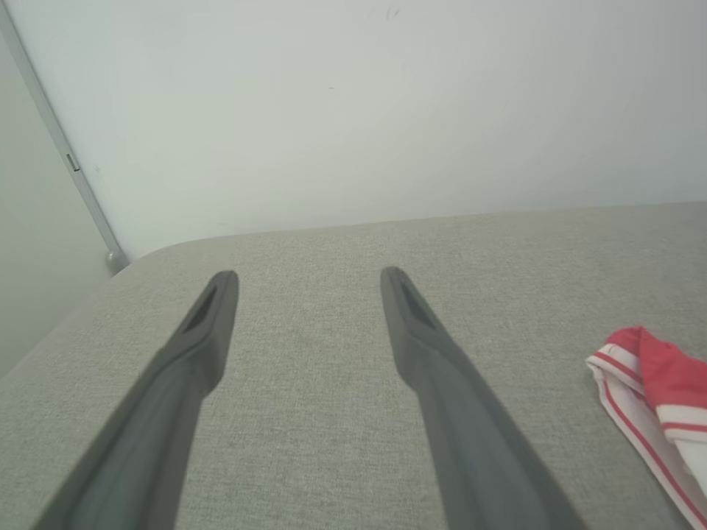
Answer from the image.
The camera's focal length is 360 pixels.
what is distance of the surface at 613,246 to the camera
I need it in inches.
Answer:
14.1 in.
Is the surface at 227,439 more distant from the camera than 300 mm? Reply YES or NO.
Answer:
NO.
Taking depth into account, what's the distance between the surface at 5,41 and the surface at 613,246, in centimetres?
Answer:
96.9 cm.
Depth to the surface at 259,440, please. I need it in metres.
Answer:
0.226 m.
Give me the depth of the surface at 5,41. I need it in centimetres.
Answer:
55.7 cm.
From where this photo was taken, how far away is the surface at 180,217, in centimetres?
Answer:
76.3 cm.
